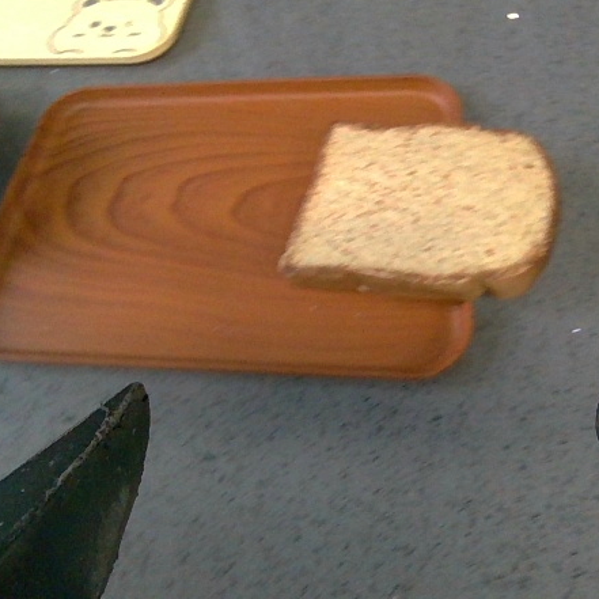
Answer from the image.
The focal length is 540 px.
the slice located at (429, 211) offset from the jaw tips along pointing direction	20.9 cm.
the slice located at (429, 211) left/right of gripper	Right.
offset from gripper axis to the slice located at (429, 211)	4.8 cm right, then 5.0 cm down.
